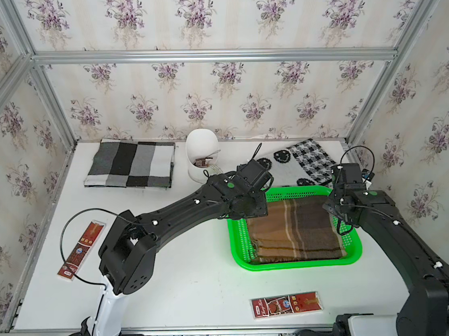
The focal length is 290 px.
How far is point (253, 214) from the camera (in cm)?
76.1
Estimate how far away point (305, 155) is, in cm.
111.9
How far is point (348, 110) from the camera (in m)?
1.182
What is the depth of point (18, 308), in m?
0.828
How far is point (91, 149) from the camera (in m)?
1.214
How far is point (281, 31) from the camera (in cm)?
94.2
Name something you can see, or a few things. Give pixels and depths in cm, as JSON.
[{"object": "black white checkered scarf", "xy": [116, 163], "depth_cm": 112.2}, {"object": "red flat packet front", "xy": [305, 302], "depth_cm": 80.9}]
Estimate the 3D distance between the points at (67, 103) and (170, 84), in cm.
40.4
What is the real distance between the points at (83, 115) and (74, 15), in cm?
38.6
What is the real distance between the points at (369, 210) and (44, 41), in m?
1.030
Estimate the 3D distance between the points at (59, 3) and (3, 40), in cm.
19.5
